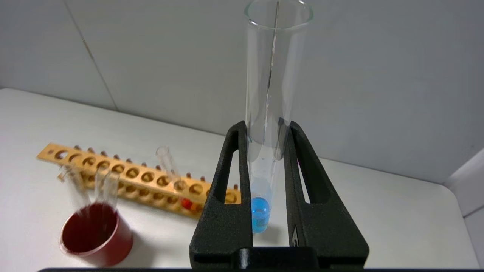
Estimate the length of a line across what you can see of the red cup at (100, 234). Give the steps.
Physical size ~ 10.7 cm
Opposite edges: (66, 221), (131, 246)
Size in pixels = sqrt((131 - 66)**2 + (246 - 221)**2) = 70 px
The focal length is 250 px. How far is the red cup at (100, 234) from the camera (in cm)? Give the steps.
Distance from the camera = focal length * physical size / size in pixels = 250 * 10.7 / 70 = 38.2 cm
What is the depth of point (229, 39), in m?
0.417
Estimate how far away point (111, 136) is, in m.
0.601
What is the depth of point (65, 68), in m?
0.591
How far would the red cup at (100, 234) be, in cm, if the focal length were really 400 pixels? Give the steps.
Distance from the camera = focal length * physical size / size in pixels = 400 * 10.7 / 70 = 61.1 cm
